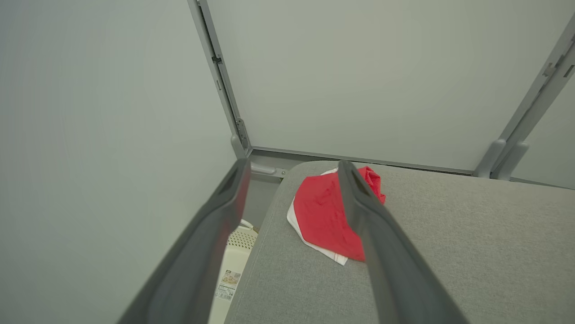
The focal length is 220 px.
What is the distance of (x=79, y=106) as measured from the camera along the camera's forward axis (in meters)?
0.36

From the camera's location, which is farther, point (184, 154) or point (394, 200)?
point (184, 154)

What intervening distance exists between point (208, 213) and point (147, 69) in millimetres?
540

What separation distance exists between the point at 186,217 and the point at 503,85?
101.9cm

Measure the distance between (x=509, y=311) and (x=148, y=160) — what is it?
28.13 inches

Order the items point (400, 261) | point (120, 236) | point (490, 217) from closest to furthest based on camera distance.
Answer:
1. point (400, 261)
2. point (490, 217)
3. point (120, 236)

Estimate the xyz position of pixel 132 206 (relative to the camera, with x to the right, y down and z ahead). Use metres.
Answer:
(-0.351, 0.119, 0.488)

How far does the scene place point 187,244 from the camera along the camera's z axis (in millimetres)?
63

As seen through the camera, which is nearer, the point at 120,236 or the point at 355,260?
the point at 355,260

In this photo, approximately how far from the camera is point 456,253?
1.139 ft

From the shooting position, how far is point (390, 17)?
572mm

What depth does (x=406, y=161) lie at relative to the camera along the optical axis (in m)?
0.86

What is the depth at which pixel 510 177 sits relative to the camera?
2.490 feet

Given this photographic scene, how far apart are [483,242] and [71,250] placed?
0.72m

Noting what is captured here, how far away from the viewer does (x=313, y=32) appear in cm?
64.4

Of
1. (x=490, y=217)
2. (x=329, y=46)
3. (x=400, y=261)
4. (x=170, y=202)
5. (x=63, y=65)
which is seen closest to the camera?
(x=400, y=261)

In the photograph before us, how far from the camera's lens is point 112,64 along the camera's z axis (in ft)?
1.33

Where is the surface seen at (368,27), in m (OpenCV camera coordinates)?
(0.228, -0.355, 0.600)

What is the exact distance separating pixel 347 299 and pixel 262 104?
2.344ft

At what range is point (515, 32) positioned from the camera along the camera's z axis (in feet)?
1.69

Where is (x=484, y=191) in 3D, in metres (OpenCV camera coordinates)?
(0.416, 0.077, 0.443)

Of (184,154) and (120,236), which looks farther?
(184,154)

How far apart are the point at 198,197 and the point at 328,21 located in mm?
677
